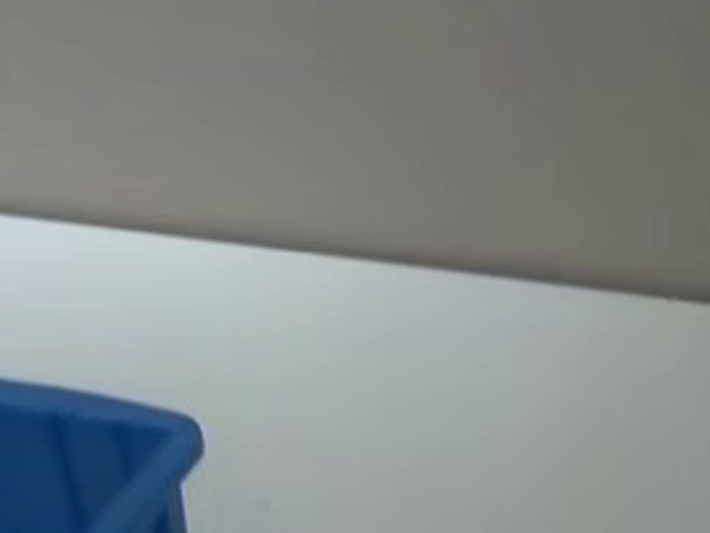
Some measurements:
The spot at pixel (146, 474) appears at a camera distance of 316 mm.
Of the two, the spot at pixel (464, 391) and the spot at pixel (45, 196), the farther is the spot at pixel (45, 196).
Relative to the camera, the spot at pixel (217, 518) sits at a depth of 405 mm.
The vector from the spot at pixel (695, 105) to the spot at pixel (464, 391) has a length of 185 mm.
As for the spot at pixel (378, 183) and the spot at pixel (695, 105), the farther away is the spot at pixel (378, 183).
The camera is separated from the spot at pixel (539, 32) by 517 mm.
